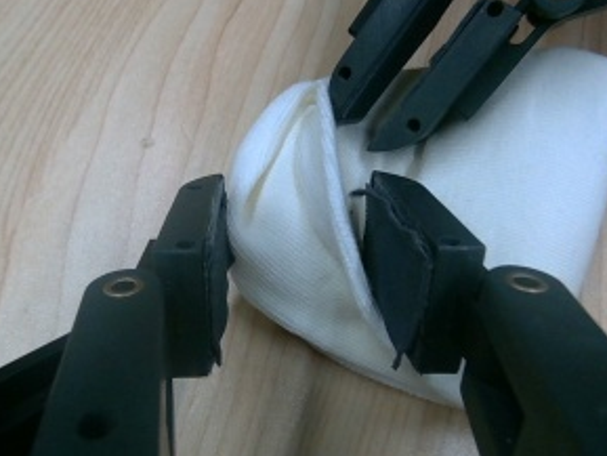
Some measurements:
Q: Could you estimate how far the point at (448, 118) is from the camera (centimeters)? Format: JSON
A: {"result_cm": 10}
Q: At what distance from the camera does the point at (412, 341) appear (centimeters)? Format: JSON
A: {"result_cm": 8}
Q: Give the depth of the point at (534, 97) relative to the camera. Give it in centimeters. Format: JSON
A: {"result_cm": 10}
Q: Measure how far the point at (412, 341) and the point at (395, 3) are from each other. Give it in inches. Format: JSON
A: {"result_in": 3}
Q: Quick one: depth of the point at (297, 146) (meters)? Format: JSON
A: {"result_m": 0.10}
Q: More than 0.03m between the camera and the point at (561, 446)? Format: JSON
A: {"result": true}
